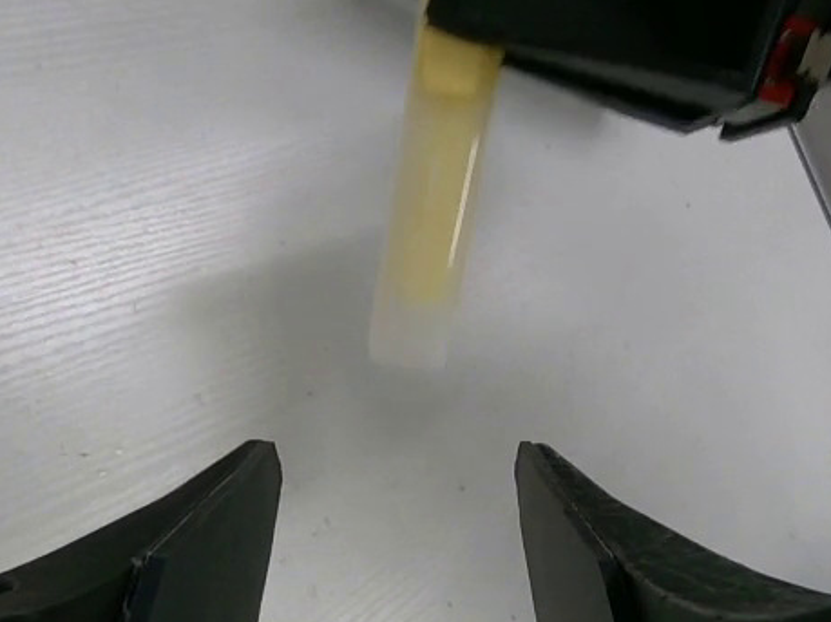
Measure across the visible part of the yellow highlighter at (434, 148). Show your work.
Actual span ≈ 2.0 cm
Opposite edges: (403, 144), (480, 156)
Apparent span = √((480 − 403)² + (156 − 144)²) = 78 px
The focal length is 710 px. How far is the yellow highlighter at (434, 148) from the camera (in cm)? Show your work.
Depth = focal length × actual span / apparent span = 710 × 2.0 / 78 = 18.2 cm
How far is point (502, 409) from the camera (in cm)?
34.2
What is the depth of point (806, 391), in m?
0.504
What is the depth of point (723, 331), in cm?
46.0
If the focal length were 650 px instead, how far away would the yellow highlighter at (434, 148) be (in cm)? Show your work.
Depth = focal length × actual span / apparent span = 650 × 2.0 / 78 = 16.7 cm
